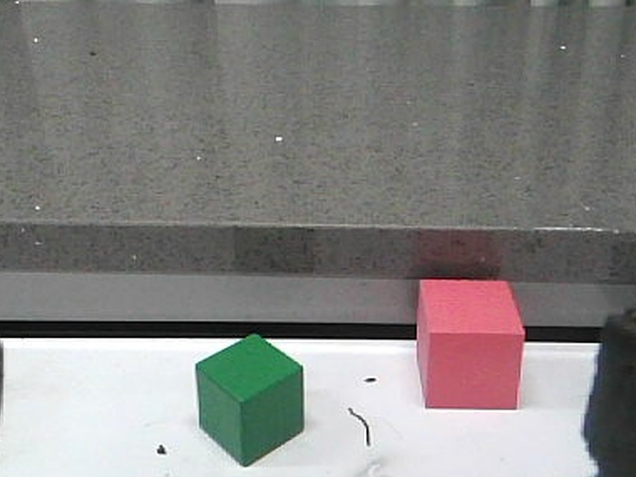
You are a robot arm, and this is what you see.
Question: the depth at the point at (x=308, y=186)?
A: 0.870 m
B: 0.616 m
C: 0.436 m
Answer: B

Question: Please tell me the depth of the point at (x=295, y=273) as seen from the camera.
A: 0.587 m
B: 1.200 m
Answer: A

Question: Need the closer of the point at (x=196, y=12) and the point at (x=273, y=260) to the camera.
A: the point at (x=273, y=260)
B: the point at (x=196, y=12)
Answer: A

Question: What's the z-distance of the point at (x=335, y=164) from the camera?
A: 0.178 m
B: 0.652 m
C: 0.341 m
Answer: B

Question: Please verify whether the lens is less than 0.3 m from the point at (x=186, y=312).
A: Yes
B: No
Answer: B

